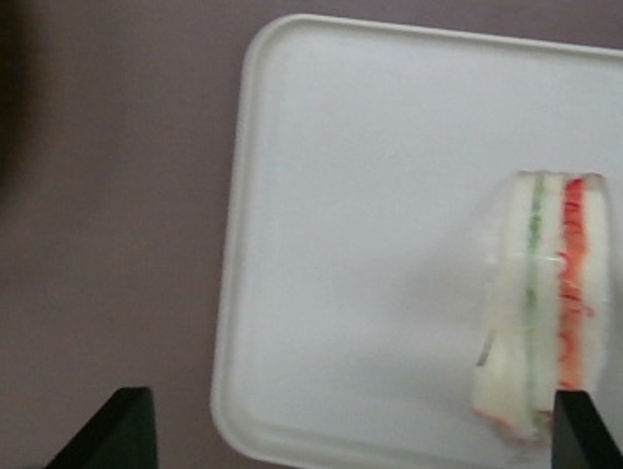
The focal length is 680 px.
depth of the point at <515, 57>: 0.358 meters
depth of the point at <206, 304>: 0.435 meters
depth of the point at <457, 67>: 0.367 meters
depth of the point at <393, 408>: 0.409 meters
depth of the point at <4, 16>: 0.442 meters
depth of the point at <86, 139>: 0.440 meters
